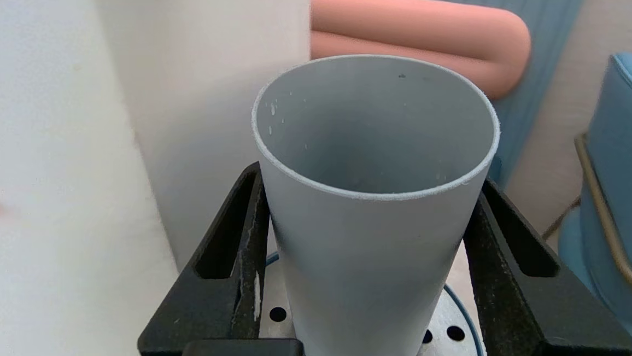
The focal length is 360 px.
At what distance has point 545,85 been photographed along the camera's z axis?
828mm

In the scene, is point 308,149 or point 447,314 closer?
point 308,149

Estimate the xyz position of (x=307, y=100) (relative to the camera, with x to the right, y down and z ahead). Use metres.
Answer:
(-0.003, -0.027, 0.127)

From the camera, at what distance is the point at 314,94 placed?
0.417ft

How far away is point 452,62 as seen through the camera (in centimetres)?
86.4

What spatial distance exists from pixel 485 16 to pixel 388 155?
32.34 inches

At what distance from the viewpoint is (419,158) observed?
139 millimetres

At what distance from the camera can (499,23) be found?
78.8 cm

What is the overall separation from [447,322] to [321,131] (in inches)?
4.60

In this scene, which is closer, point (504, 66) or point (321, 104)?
point (321, 104)

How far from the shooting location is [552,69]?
0.81 m

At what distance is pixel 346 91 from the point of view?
132 mm

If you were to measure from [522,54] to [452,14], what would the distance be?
0.627 feet

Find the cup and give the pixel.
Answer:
(375, 204)

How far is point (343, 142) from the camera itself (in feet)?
0.47

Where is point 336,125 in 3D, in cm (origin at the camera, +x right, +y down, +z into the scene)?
(0.8, -2.0, 13.9)

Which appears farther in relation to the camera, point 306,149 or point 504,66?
point 504,66
